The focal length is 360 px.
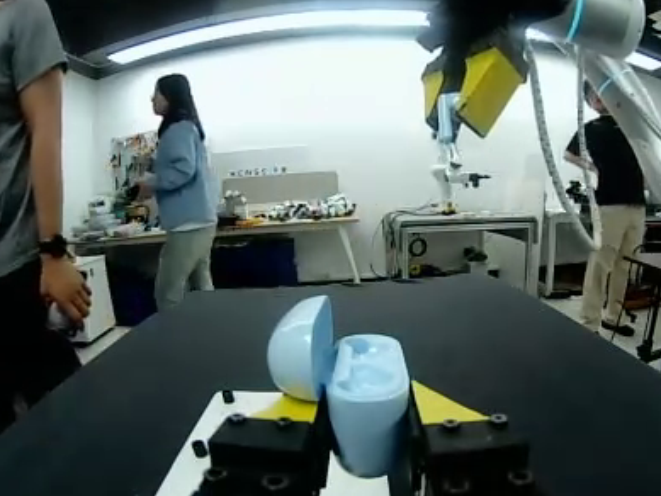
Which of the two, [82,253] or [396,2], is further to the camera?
[82,253]

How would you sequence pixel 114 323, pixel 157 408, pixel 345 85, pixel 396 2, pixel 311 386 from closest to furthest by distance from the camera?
pixel 311 386
pixel 157 408
pixel 396 2
pixel 114 323
pixel 345 85

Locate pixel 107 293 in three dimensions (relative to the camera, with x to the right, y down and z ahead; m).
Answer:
(-1.832, 0.356, 2.512)

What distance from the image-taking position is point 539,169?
2613 millimetres

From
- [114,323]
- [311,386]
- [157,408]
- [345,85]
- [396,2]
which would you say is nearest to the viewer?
[311,386]

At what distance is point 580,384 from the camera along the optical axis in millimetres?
277

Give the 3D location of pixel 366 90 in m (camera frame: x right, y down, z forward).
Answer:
(0.287, -1.386, 2.939)

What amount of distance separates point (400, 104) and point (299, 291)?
8.731 feet

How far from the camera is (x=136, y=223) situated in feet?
9.715

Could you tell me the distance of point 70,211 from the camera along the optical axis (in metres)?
2.837

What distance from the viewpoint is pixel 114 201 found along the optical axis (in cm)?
308.8

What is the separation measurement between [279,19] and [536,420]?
122.61 inches

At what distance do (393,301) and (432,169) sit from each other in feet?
7.553

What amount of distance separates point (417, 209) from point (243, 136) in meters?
1.648

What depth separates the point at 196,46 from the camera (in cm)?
297.3

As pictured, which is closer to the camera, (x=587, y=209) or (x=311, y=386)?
(x=311, y=386)

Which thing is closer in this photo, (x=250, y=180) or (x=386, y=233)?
(x=386, y=233)

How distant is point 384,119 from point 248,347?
9.315 feet

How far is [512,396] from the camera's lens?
0.287m

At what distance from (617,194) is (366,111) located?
2.141 meters

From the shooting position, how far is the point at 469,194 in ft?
9.192

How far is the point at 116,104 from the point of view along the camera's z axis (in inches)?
122.41

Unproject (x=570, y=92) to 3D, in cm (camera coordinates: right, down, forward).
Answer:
(230.9, -156.6, 271.3)
